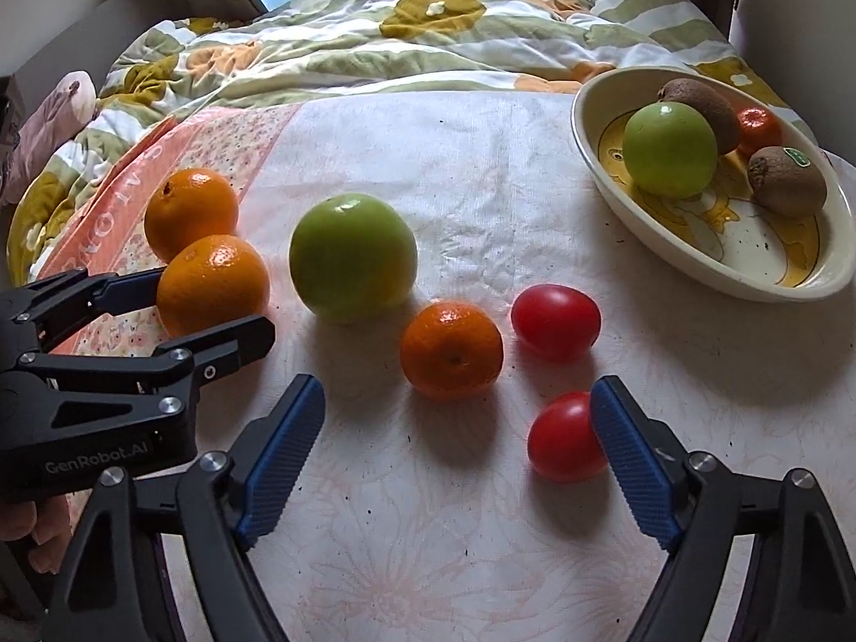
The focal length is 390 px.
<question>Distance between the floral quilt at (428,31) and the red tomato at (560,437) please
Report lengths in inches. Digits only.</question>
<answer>32.7</answer>
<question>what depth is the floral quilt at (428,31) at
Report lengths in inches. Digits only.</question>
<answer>28.1</answer>
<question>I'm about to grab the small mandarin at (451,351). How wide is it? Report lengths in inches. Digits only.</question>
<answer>1.4</answer>
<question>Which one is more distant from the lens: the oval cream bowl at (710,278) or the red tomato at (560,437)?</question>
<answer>oval cream bowl</answer>
